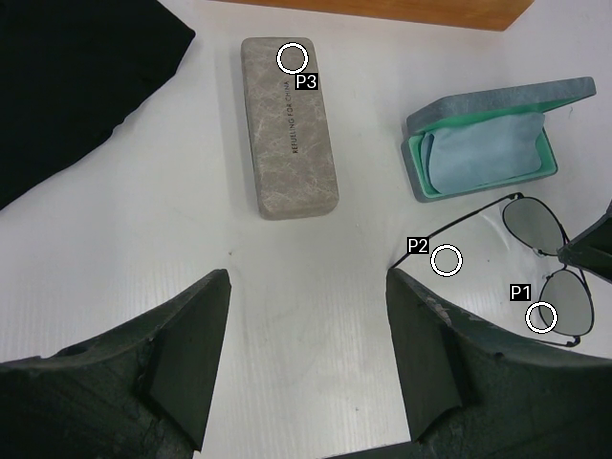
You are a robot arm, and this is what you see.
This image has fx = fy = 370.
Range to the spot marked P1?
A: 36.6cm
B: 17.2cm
A
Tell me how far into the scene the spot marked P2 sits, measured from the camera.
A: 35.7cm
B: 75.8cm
A
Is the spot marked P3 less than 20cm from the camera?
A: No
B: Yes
A
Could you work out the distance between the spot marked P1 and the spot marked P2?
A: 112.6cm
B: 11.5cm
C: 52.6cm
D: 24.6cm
B
